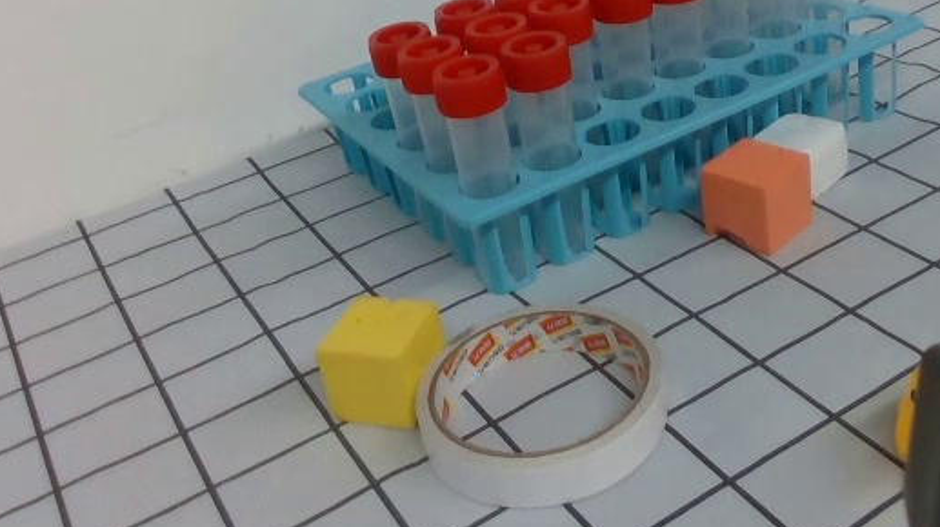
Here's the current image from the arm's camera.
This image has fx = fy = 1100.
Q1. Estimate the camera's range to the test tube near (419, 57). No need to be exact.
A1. 48 centimeters

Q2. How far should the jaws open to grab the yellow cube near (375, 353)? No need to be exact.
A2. 4 centimeters

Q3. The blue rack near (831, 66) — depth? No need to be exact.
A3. 55 centimeters

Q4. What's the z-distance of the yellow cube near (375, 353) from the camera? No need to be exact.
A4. 41 centimeters

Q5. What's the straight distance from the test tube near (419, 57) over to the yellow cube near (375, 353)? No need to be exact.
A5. 13 centimeters

